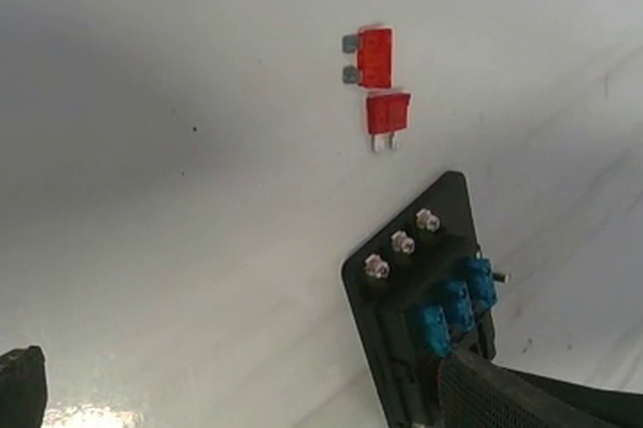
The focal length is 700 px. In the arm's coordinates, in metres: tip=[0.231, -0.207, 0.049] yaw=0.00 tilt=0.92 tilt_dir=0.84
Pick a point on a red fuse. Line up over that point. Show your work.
Red fuse: at (386, 109)
Going straight down, the gripper lands at: (108, 312)
Offset right in the picture ≈ 0.105 m
Offset up in the picture ≈ 0.050 m
Picture right, in the arm's axes = (cos(yaw), sin(yaw)) = (cos(0.00), sin(0.00)) = (1.000, 0.000)
Picture up, in the arm's axes = (-sin(yaw), cos(yaw)) = (0.000, 1.000)
Move = offset right × picture right + offset up × picture up = 0.105 × (1.000, 0.000) + 0.050 × (0.000, 1.000) = (0.105, 0.050) m
Target = tip + move = (0.231, -0.207) + (0.105, 0.050) = (0.336, -0.157) m
Length of the move = √(0.105² + 0.050²) = 0.116 m
Lined up before moving (within 0.02 m)? 0.116 ≥ 0.02, so no
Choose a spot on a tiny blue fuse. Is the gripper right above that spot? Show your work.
Tiny blue fuse: at (458, 304)
Going straight down, the gripper lands at: (108, 312)
Offset right in the picture ≈ 0.121 m
Offset up in the picture ≈ -0.015 m
Picture right, in the arm's axes = (cos(yaw), sin(yaw)) = (cos(0.00), sin(0.00)) = (1.000, 0.000)
Picture up, in the arm's axes = (-sin(yaw), cos(yaw)) = (0.000, 1.000)
Move = offset right × picture right + offset up × picture up = 0.121 × (1.000, 0.000) + (-0.015) × (0.000, 1.000) = (0.121, -0.015) m
Target = tip + move = (0.231, -0.207) + (0.121, -0.015) = (0.352, -0.222) m
Length of the move = √(0.121² + (-0.015)²) = 0.122 m
Lined up (within 0.02 m)? 0.122 ≥ 0.02, so no
